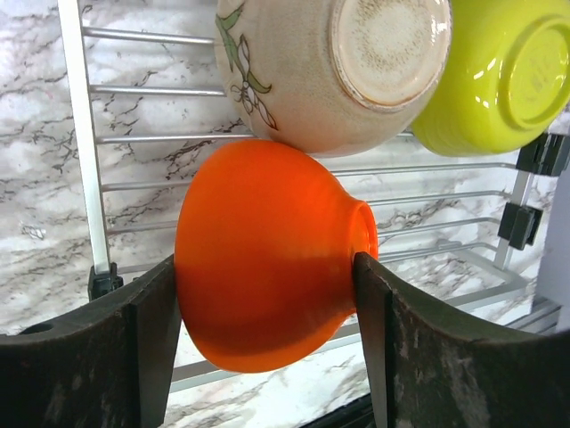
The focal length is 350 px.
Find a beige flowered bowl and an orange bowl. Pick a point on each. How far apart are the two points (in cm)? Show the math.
Beige flowered bowl: pixel (329, 71), depth: about 13.1 cm
Orange bowl: pixel (267, 259), depth: about 12.4 cm
Difference in the image plane: about 7.3 cm
Depth difference = 13.1 - 12.4 = 0.7 cm
Distance = sqrt(difference in the image plane^2 + depth difference^2) = sqrt(7.3^2 + 0.7^2) = 7.3 cm
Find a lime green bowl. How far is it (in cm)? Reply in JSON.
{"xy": [490, 79], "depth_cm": 18.4}
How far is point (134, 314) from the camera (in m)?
0.09
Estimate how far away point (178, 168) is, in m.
0.23
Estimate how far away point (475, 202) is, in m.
0.35
